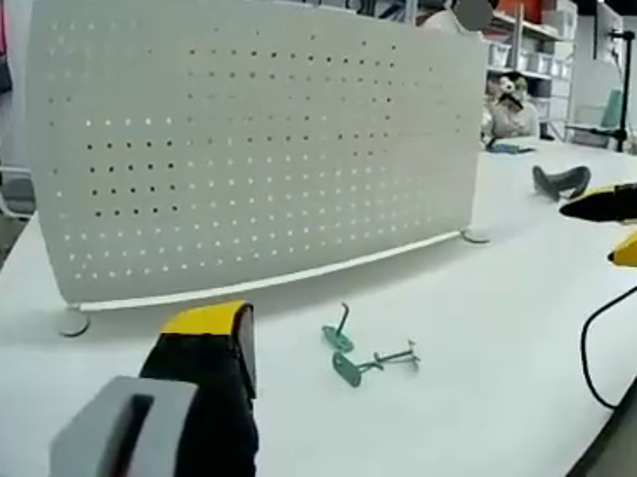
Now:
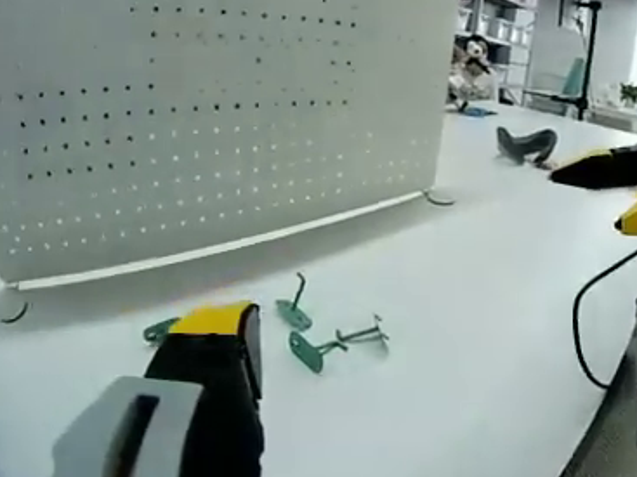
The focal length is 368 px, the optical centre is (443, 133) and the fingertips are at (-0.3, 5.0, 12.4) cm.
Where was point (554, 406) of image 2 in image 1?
[561, 421]
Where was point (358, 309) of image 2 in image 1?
[395, 335]
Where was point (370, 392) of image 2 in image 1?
[401, 407]
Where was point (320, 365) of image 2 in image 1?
[358, 382]
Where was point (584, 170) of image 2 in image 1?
[591, 207]
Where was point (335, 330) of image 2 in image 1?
[373, 352]
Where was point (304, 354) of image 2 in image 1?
[346, 372]
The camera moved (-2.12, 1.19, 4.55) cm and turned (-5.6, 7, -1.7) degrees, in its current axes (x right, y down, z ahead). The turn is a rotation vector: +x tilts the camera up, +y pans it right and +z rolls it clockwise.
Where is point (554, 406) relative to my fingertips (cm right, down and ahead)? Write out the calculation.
Match in image 1: (561, 421)
Lens distortion: too large to triangulate
Estimated depth ≈ 23.2 cm
Right of the camera ≈ 9.2 cm
Down from the camera ≈ 22.7 cm
From the fingertips = (right, down, depth) − fingertips = (9.2, 22.7, 23.2) − (-0.3, 5.0, 12.4) = (9.5, 17.7, 10.8) cm
If I closed now, would that point be between the fingertips? no
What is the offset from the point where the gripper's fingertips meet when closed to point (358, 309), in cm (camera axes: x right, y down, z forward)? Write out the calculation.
Match in image 1: (395, 335)
Lens distortion: too large to triangulate
Estimated depth ≈ 33.7 cm
Right of the camera ≈ -8.6 cm
Down from the camera ≈ 18.0 cm
From the fingertips = (right, down, depth) − fingertips = (-8.6, 18.0, 33.7) − (-0.3, 5.0, 12.4) = (-8.3, 13.0, 21.3) cm
If I closed now, would that point be between the fingertips? no
